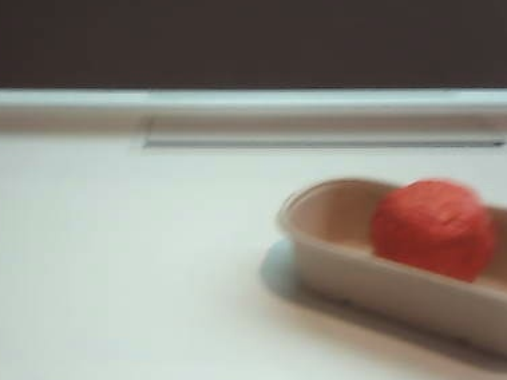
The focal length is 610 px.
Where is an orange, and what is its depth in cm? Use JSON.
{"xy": [432, 228], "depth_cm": 35.5}
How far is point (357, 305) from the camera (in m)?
0.383
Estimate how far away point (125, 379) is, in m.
0.337
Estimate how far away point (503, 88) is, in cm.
72.6
